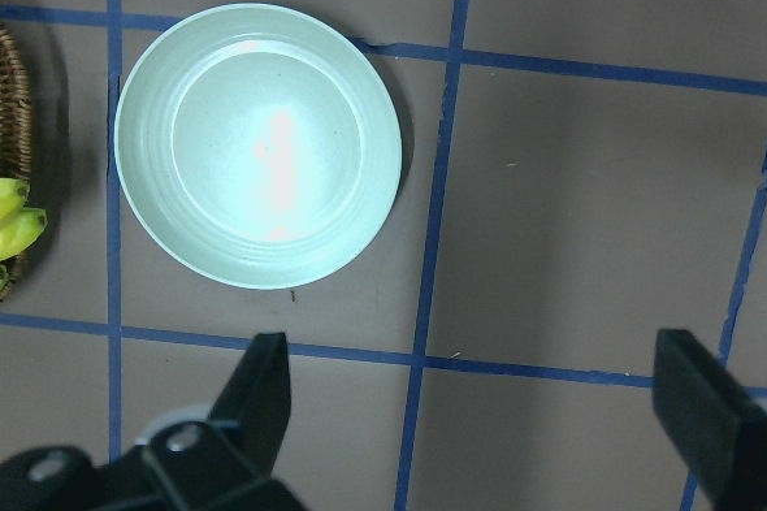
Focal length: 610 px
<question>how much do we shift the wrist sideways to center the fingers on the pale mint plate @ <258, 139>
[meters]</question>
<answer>Left 0.139 m</answer>
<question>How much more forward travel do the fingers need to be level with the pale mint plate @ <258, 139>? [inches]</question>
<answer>11.2 in</answer>
